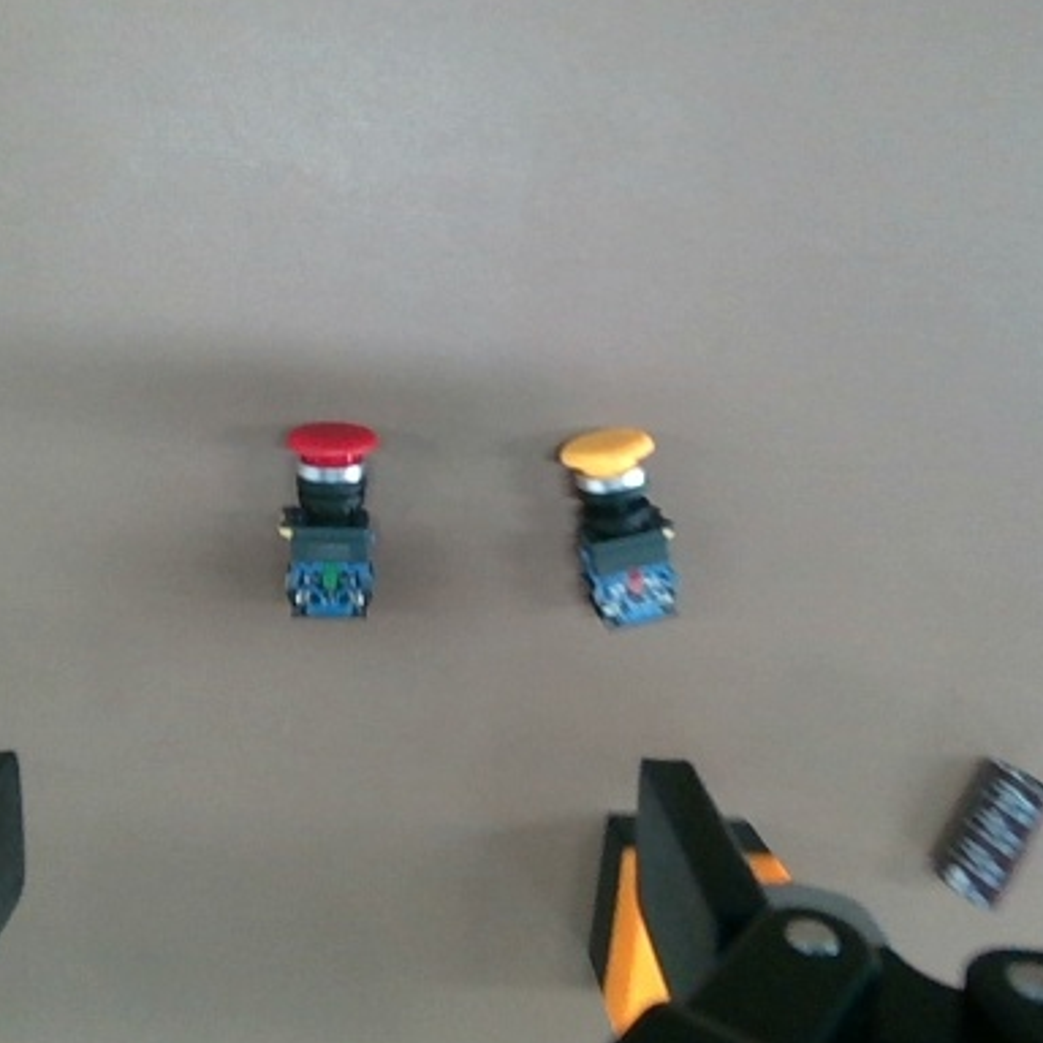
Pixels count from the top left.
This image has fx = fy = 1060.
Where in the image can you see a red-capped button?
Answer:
column 330, row 520
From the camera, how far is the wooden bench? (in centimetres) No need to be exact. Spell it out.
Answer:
No wooden bench in view
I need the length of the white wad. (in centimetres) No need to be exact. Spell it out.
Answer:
Not in this picture
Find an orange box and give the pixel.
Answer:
column 620, row 960
